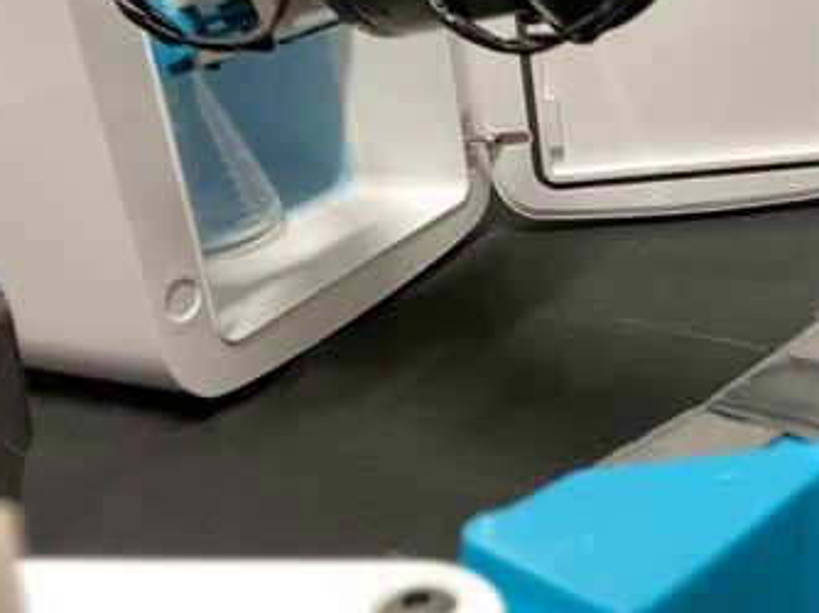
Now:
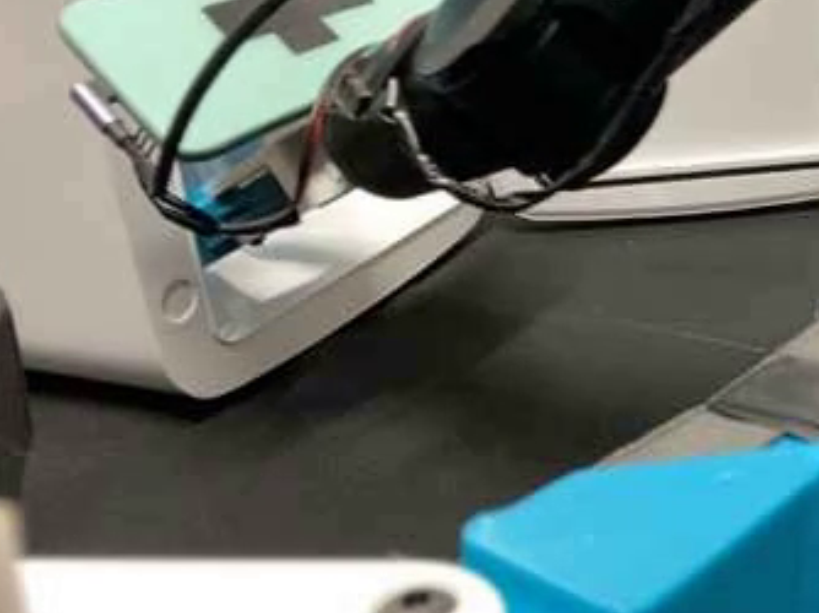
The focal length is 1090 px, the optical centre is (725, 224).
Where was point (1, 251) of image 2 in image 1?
[0, 255]
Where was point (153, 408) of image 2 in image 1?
[156, 407]
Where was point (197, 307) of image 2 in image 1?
[200, 306]
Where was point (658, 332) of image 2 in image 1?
[660, 330]
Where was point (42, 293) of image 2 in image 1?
[43, 292]
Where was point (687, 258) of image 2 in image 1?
[689, 257]
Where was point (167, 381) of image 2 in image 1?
[171, 379]
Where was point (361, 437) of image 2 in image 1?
[363, 436]
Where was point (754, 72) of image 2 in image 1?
[755, 71]
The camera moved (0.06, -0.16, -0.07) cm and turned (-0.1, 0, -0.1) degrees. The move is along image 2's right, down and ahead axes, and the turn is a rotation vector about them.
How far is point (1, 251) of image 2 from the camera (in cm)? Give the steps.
Match in image 1: (0, 255)
Lens distortion: too large to triangulate
Depth ≈ 40.7 cm
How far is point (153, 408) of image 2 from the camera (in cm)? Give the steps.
Match in image 1: (156, 407)
Lens distortion: too large to triangulate
Depth ≈ 44.5 cm
